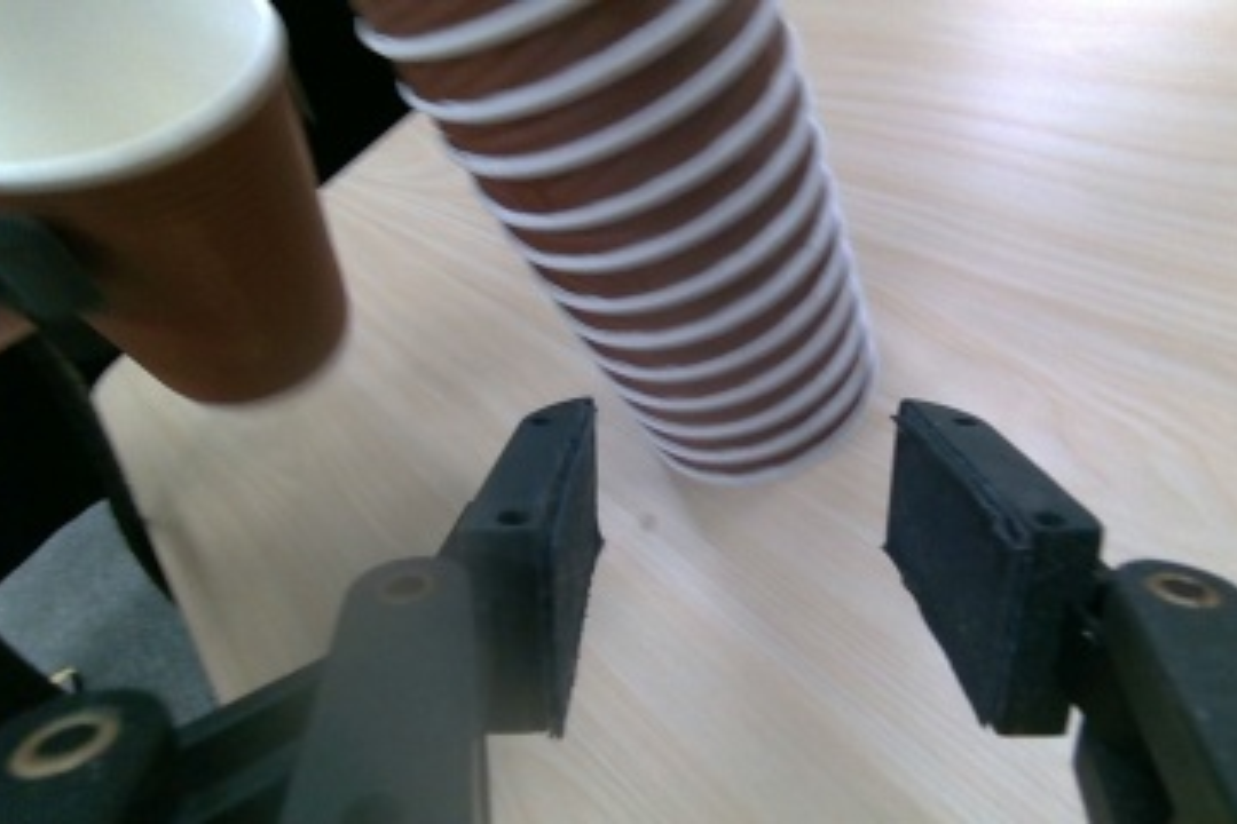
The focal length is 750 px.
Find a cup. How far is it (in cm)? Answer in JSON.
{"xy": [616, 111], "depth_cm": 14.5}
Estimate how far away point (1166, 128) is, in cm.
27.3
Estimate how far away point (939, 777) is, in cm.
17.9
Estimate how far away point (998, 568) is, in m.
0.077
